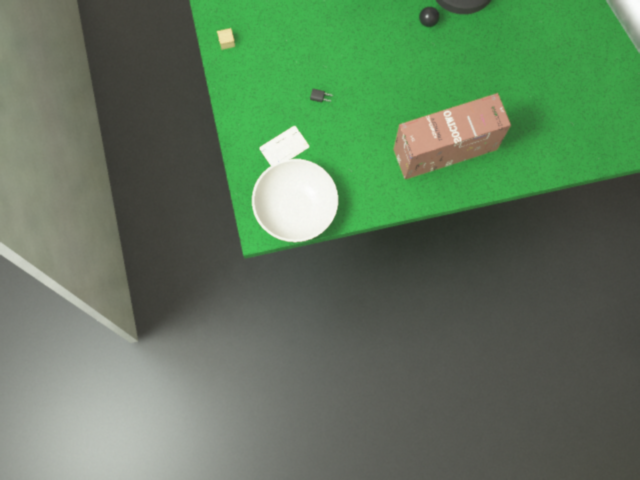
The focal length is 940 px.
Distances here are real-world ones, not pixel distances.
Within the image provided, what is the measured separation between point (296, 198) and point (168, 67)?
943mm

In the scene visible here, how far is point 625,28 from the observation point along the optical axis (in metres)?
1.461

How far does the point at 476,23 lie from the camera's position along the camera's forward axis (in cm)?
196.7

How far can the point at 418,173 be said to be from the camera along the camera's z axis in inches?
73.74

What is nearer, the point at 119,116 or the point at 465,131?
the point at 465,131

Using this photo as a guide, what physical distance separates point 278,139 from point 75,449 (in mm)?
1030

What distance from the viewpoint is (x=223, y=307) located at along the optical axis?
2471 mm

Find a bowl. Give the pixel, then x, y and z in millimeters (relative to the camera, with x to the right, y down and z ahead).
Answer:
[294, 200], at (-51, -79, 1869)

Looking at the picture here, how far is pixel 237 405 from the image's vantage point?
7.908ft

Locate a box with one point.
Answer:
(451, 136)

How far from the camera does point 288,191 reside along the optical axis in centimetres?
187.3

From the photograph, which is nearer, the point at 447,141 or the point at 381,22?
the point at 447,141

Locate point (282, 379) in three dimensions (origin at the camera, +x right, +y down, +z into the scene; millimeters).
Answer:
(-97, 361, 2427)

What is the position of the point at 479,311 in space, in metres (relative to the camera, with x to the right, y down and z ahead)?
(0.420, 0.188, 2.470)

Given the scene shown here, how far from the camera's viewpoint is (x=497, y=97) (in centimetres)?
177.5

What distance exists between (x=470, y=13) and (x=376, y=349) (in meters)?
0.915

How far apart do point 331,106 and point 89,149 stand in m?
0.736

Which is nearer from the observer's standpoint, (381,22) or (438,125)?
(438,125)

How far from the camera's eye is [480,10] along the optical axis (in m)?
1.969
